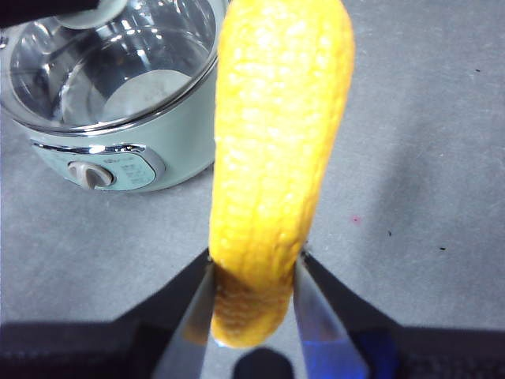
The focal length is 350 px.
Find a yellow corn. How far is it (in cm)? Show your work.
Position in the image: (276, 142)
Edges: (214, 169), (322, 176)
Span in pixels = √((322 − 214)² + (176 − 169)²) = 108 px
True span ≈ 3.3 cm
Distance from the camera = focal length × true span ÷ span in pixels = 350 × 3.3 ÷ 108 = 10.7 cm
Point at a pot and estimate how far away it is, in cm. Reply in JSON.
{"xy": [177, 138], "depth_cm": 31.7}
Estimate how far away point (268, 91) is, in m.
0.097
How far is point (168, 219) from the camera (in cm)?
39.8
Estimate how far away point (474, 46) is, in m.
0.468
